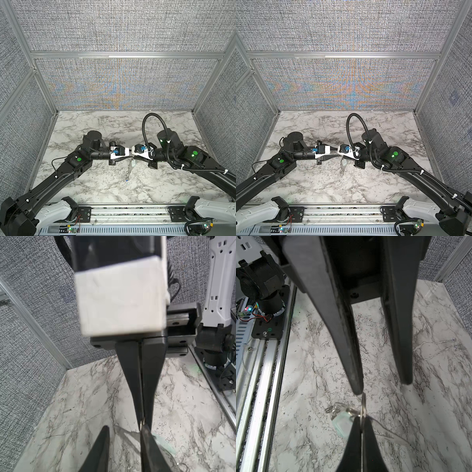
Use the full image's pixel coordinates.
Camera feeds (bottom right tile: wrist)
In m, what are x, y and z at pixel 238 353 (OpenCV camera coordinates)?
(-0.291, -0.002, 0.357)

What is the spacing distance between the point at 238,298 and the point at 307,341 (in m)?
0.245

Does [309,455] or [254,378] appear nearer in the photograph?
[309,455]

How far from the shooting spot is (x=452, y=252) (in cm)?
60.3

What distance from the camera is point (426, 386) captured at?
0.403 metres

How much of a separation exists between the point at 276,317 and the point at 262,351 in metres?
0.105

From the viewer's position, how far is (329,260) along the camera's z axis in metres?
0.062

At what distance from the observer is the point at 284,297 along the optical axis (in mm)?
439

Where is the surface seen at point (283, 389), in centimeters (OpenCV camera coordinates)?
(-17.1, 8.0, 33.9)

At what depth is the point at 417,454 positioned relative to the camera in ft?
1.064

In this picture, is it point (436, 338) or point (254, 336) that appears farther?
point (436, 338)

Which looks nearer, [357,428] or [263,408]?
[357,428]

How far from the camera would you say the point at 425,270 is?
26.72 inches

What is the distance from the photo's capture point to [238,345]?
14.37 inches

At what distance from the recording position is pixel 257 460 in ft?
0.940

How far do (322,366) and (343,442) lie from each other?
18.3cm

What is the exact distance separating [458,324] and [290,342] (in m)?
0.667
